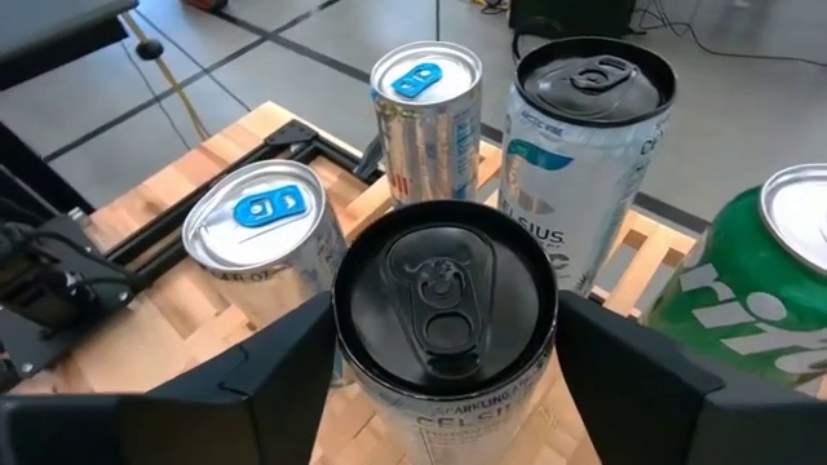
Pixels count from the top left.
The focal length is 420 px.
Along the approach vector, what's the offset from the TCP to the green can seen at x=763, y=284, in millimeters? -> Roughly 33 mm ahead of the tips.
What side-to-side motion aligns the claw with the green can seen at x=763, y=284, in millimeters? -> It's 112 mm right.
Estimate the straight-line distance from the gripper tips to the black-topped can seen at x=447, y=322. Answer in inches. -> I estimate 0.7 in.
